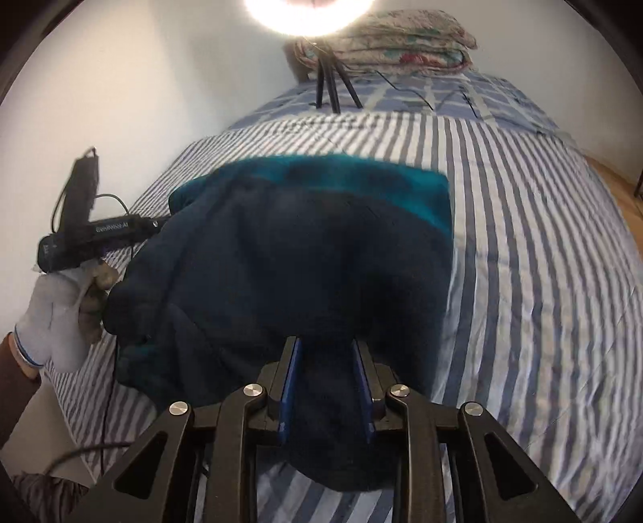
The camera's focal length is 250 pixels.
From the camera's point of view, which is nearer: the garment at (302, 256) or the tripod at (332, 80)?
garment
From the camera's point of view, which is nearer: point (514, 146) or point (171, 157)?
point (514, 146)
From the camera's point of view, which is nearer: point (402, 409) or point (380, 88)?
point (402, 409)
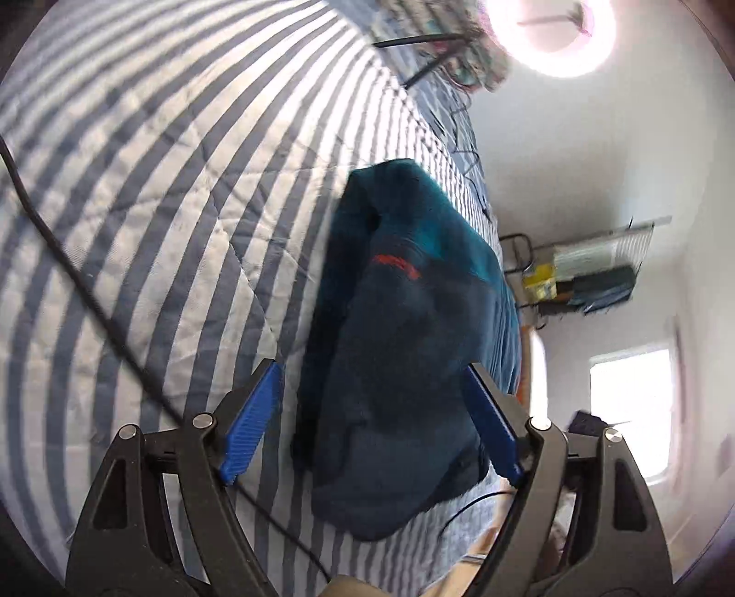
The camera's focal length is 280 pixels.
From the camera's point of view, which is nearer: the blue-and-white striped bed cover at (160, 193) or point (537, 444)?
point (537, 444)
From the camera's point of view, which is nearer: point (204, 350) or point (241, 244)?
point (204, 350)
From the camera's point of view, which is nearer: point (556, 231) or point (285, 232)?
point (285, 232)
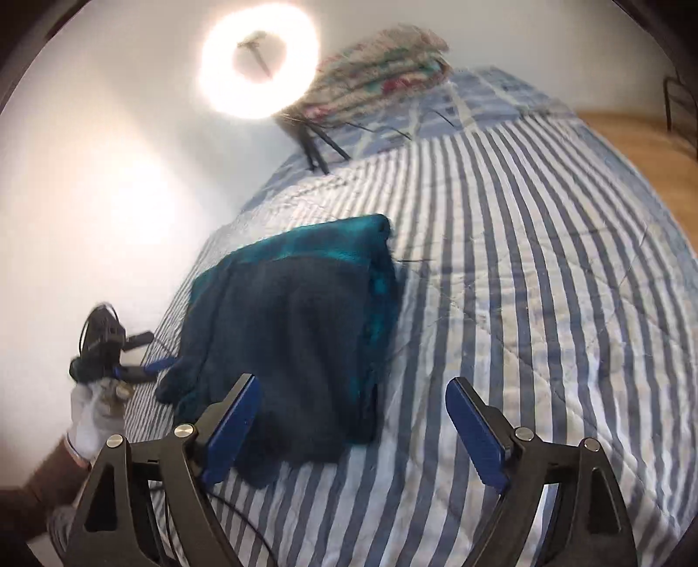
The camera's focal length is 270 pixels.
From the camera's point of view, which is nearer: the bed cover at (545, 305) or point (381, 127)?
bed cover at (545, 305)
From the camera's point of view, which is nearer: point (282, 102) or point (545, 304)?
point (545, 304)
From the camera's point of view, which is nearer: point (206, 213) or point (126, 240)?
point (126, 240)
